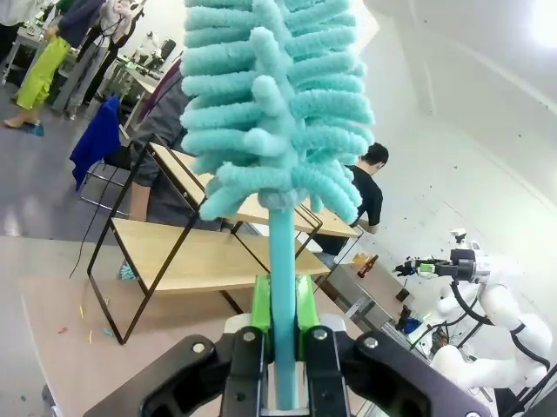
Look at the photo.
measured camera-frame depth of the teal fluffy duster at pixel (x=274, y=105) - 97 millimetres.
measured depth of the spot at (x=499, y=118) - 2188 millimetres.
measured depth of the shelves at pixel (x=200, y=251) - 713 millimetres.
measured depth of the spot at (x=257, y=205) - 619 millimetres.
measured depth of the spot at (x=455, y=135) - 3123 millimetres.
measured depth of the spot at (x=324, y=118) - 108 millimetres.
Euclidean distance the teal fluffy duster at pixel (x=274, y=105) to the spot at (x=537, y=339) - 1124 millimetres.
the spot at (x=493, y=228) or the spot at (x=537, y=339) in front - The spot at (x=537, y=339).
